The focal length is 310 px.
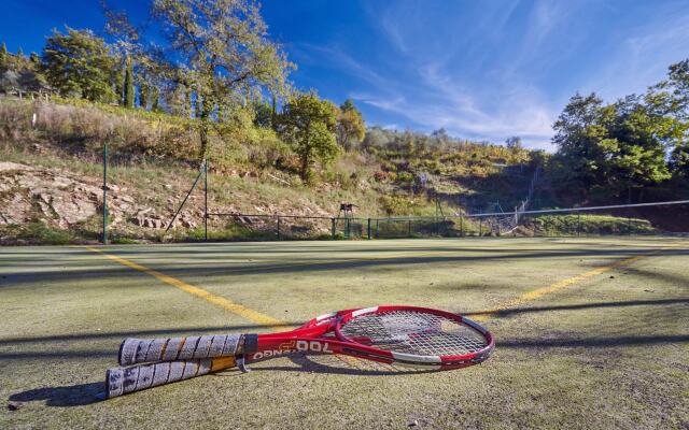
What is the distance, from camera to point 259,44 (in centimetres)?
1906

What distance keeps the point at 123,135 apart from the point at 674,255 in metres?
25.2

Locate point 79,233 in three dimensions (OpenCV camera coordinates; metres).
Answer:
(-10.14, 0.72, 12.01)

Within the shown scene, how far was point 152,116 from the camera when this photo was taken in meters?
24.2

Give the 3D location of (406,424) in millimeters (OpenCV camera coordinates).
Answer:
(215, 727, 1091)

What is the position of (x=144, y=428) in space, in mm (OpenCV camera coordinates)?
(-665, 712, 1047)

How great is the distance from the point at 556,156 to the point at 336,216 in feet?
100

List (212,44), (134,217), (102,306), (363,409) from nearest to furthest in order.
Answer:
(363,409) → (102,306) → (134,217) → (212,44)

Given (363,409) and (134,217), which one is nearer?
(363,409)

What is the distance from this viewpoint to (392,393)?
1.29m

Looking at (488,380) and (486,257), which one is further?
(486,257)

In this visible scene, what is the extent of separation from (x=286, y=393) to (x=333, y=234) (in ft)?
56.7

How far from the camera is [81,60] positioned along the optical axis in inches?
1224

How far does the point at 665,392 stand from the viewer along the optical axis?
127 centimetres

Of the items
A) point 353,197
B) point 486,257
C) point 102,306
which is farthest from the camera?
point 353,197

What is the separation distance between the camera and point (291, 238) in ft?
55.8

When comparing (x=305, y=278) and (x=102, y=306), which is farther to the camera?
(x=305, y=278)

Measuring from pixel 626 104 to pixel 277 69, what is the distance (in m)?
41.4

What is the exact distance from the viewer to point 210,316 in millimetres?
2379

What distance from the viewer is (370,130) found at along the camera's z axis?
51.9 metres

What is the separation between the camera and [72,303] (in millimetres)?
2799

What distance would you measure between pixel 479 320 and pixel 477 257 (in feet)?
14.9

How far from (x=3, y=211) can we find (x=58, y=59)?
29329mm
